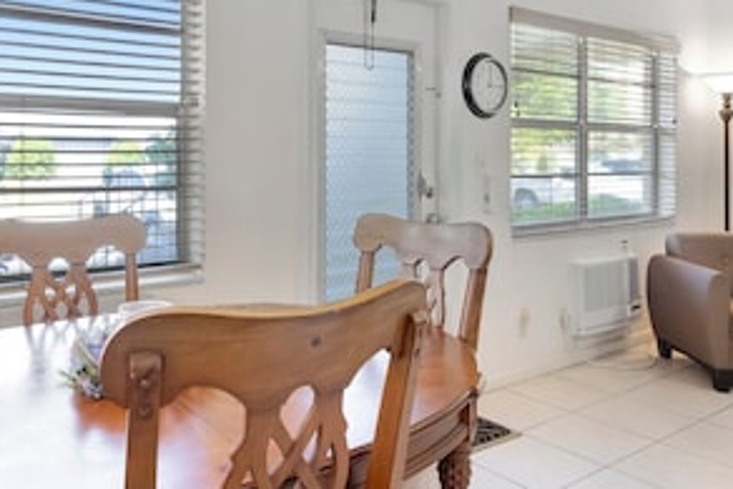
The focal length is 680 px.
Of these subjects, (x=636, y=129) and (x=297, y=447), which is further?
(x=636, y=129)

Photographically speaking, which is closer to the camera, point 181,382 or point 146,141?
point 181,382

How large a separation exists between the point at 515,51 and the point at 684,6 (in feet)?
6.31

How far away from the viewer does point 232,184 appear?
101 inches

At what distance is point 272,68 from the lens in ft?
8.59

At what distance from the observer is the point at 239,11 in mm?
2506

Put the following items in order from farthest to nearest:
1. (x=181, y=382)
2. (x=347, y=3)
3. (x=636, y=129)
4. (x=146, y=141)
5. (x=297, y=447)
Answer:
(x=636, y=129) → (x=347, y=3) → (x=146, y=141) → (x=297, y=447) → (x=181, y=382)

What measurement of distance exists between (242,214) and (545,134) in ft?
6.91

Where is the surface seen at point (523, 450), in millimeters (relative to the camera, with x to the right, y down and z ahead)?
(644, 848, 3075)

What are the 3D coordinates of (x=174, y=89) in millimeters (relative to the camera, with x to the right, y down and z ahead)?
(-726, -588, 2419)

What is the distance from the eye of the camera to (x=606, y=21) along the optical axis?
13.8 feet

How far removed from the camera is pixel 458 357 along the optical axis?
1.66m

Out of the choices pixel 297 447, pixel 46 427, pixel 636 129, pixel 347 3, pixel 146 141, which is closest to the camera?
pixel 297 447

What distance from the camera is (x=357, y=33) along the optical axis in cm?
300

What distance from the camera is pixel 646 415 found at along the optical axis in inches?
138

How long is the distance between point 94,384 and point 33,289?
710 mm

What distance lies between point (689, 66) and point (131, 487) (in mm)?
5114

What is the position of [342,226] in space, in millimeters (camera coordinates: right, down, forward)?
(-122, -95, 3074)

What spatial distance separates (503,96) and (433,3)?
648 millimetres

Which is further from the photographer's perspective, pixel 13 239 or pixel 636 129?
pixel 636 129

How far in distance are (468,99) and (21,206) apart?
2183mm

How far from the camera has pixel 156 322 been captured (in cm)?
74

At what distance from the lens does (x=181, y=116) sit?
8.03 ft
